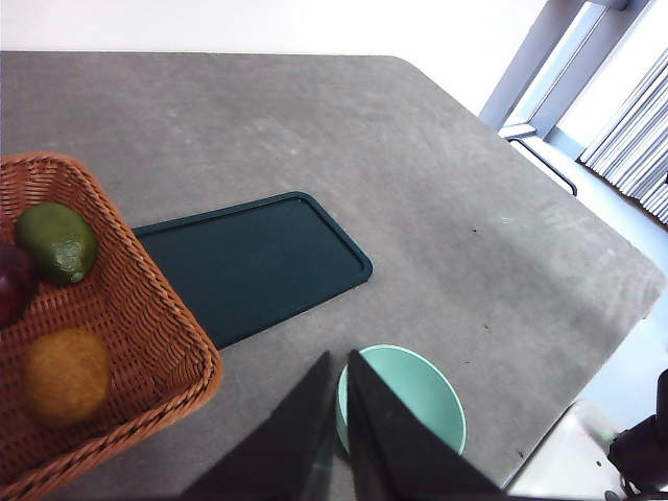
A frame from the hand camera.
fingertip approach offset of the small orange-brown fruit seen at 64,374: 16.7 cm
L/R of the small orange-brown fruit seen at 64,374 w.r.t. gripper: left
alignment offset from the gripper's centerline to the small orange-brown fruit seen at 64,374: left by 18.9 cm, down by 12.0 cm
